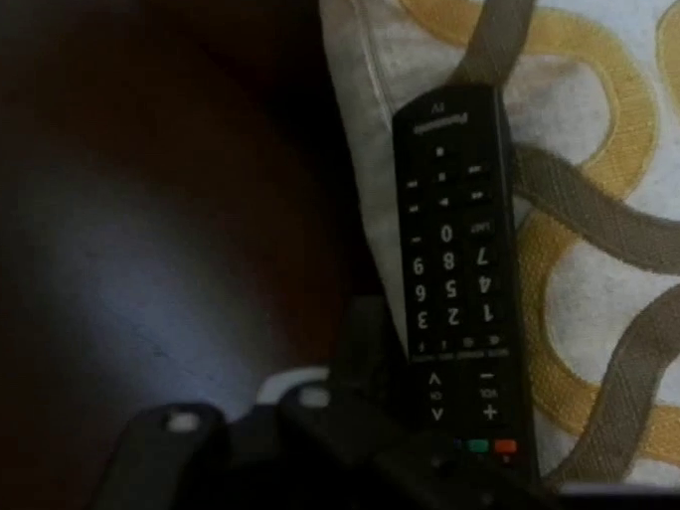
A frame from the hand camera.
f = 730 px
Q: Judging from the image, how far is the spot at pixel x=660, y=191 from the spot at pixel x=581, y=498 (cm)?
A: 19.5 cm
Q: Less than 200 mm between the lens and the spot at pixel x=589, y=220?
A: nope
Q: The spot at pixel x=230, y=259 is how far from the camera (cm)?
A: 26.8 cm
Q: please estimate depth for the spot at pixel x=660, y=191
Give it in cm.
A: 25.8 cm
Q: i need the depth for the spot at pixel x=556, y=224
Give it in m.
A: 0.259 m
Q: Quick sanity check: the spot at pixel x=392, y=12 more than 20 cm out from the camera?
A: yep
